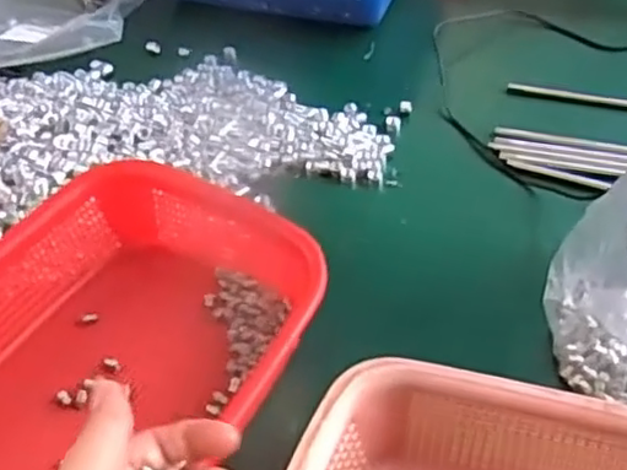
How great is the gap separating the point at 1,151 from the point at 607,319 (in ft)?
1.632

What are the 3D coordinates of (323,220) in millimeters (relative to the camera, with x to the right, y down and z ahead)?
(8, -12, 629)

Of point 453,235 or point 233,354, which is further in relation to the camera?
point 453,235

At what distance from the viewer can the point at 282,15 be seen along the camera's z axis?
0.806 metres

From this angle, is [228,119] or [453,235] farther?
[228,119]

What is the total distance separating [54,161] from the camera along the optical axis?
2.141 ft

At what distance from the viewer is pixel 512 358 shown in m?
0.525

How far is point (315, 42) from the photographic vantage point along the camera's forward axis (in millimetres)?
784

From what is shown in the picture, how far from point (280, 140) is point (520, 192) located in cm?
20.8

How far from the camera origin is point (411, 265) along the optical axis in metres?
0.593

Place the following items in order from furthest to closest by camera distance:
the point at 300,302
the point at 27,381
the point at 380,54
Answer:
the point at 380,54 > the point at 27,381 > the point at 300,302

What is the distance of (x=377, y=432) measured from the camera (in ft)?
1.474

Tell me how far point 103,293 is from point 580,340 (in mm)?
329

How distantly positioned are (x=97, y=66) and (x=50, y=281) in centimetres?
29.9

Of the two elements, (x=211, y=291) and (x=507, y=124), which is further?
(x=507, y=124)

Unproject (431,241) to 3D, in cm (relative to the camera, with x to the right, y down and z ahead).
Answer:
(9.2, 0.4, 60.2)

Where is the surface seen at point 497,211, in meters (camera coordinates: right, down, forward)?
(0.144, -0.018, 0.604)

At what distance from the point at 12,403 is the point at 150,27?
0.438m

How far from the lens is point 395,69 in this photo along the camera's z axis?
2.425 ft

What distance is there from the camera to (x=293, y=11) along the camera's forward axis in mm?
791

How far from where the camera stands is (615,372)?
1.609ft

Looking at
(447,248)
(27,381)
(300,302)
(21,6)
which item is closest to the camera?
(300,302)

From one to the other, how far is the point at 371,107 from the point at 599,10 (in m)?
0.296
